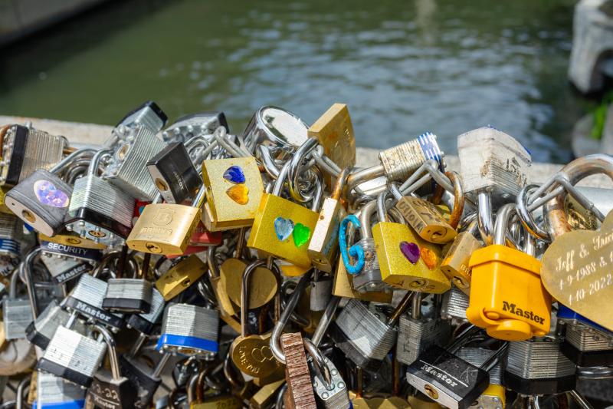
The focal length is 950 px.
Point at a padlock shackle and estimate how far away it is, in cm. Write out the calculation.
Location: (283, 315)
Edge pixels: (270, 351), (311, 268)
Apparent span = √((311 − 270)² + (351 − 268)²) = 93 px
Physical span ≈ 6.6 cm
Depth = focal length × physical span ÷ apparent span = 950 × 6.6 ÷ 93 = 67.4 cm
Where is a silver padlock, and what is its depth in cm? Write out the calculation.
Location: (99, 208)
Edge pixels: (92, 158), (110, 245)
Apparent span = √((110 − 92)² + (245 − 158)²) = 89 px
Physical span ≈ 6.6 cm
Depth = focal length × physical span ÷ apparent span = 950 × 6.6 ÷ 89 = 70.4 cm
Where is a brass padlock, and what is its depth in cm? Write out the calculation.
Location: (283, 224)
Edge pixels: (283, 258), (286, 163)
Apparent span = √((286 − 283)² + (258 − 163)²) = 95 px
Physical span ≈ 6.5 cm
Depth = focal length × physical span ÷ apparent span = 950 × 6.5 ÷ 95 = 65.0 cm
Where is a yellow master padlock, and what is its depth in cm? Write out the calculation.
Location: (507, 289)
Edge pixels: (498, 211), (518, 340)
Apparent span = √((518 − 498)² + (340 − 211)²) = 131 px
Physical span ≈ 8.0 cm
Depth = focal length × physical span ÷ apparent span = 950 × 8.0 ÷ 131 = 58.0 cm
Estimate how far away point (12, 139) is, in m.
0.775
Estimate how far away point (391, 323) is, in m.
0.670
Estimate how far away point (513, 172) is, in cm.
65.1
